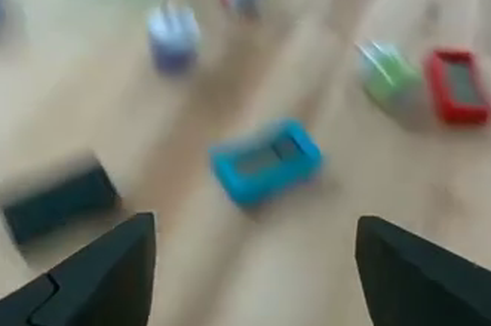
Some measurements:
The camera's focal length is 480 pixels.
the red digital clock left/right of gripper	right
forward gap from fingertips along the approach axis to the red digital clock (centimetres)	29.4
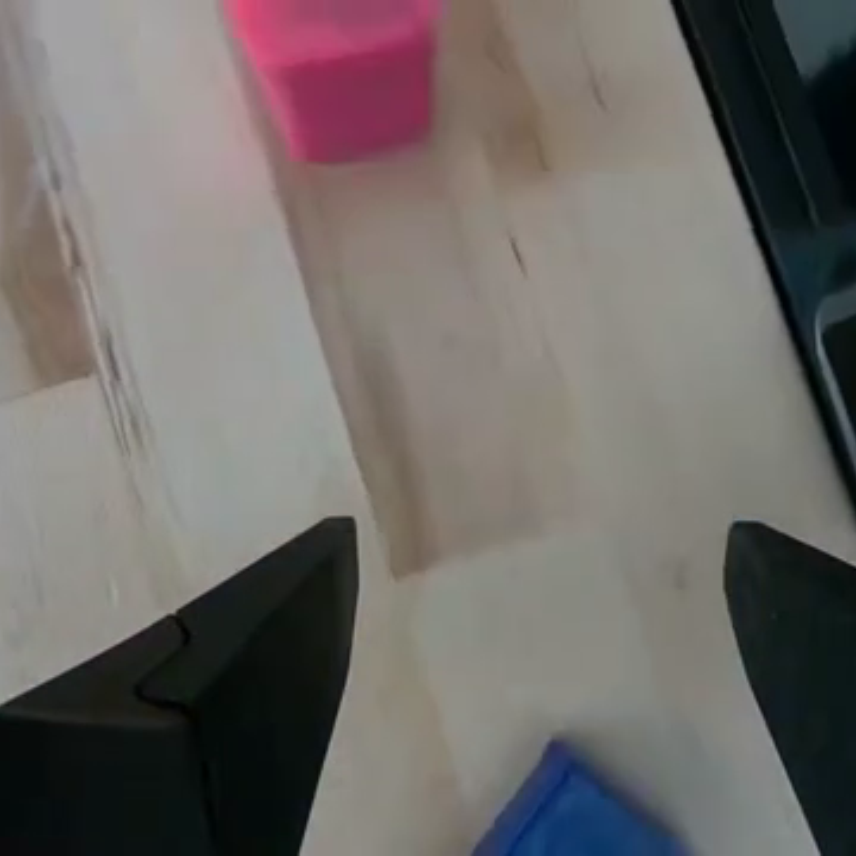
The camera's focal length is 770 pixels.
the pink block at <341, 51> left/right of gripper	left
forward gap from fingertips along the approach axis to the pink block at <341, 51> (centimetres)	4.1
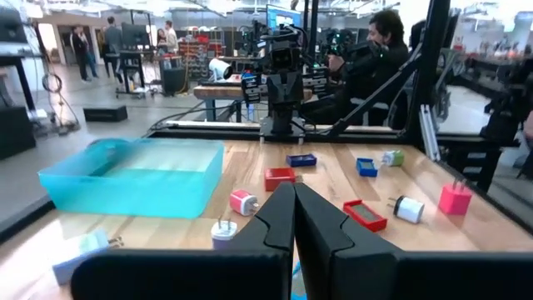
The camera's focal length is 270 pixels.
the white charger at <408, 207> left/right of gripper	right
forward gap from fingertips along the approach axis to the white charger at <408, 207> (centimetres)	26.2
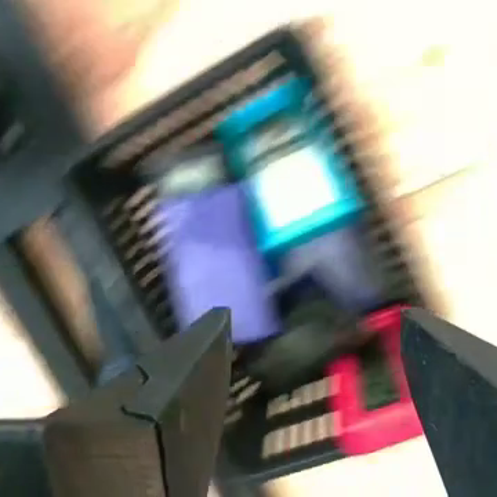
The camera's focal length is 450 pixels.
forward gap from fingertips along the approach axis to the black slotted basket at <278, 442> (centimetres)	5.6
